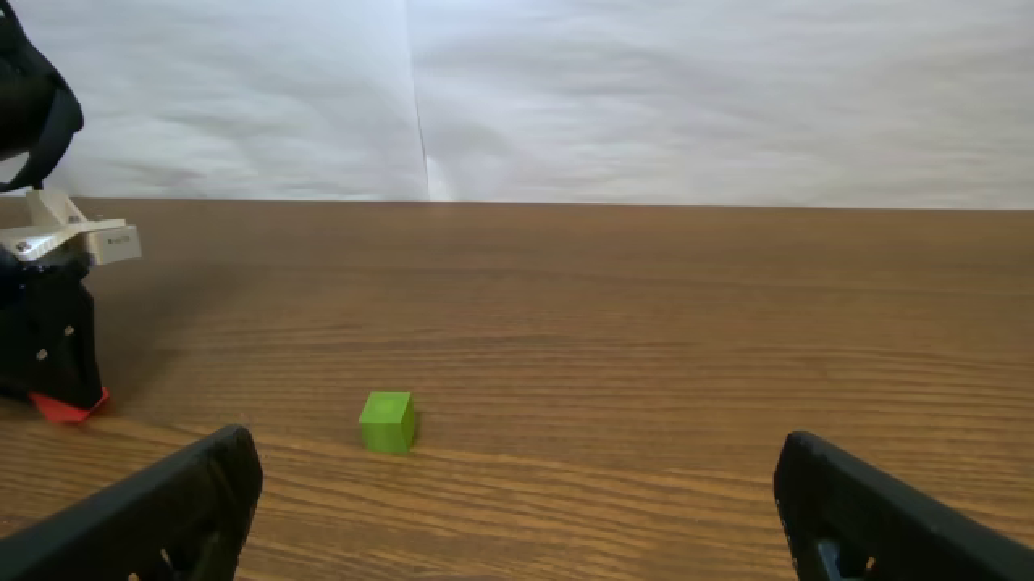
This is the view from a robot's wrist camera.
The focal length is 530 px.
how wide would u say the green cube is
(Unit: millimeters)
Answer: 32 mm.
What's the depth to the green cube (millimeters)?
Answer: 321 mm.
